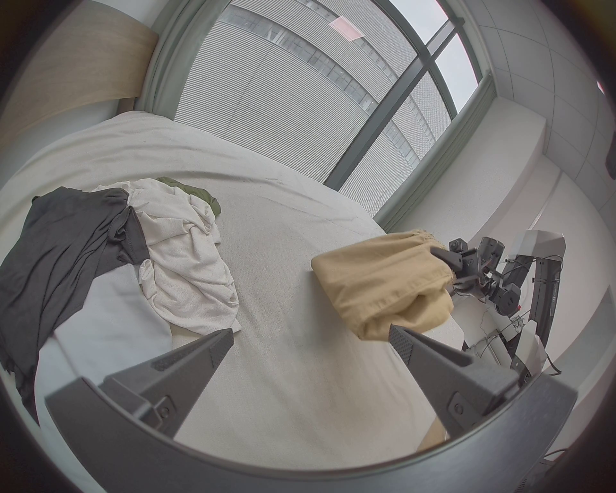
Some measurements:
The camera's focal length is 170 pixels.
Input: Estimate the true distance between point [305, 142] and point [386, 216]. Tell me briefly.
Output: The Euclidean distance from point [305, 142] to point [386, 216] measures 117.8cm.
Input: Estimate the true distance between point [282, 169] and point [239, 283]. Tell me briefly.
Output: The Euclidean distance from point [282, 169] to point [239, 283] measures 88.8cm.
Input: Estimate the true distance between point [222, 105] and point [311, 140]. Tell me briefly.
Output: The Euclidean distance from point [222, 105] to point [311, 140] measures 67.3cm.
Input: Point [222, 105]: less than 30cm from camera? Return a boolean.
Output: False
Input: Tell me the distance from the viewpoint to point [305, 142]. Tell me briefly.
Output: The z-distance from the camera to point [305, 142] is 112.3cm.
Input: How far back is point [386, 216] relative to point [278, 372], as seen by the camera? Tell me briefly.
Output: The camera's distance to point [386, 216] is greater than its distance to point [278, 372] by 154.4cm.
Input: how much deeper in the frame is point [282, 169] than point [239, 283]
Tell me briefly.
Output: From the viewpoint, point [282, 169] is farther than point [239, 283] by approximately 70.2cm.
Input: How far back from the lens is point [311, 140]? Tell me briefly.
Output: Point [311, 140] has a depth from the camera of 113.1cm.
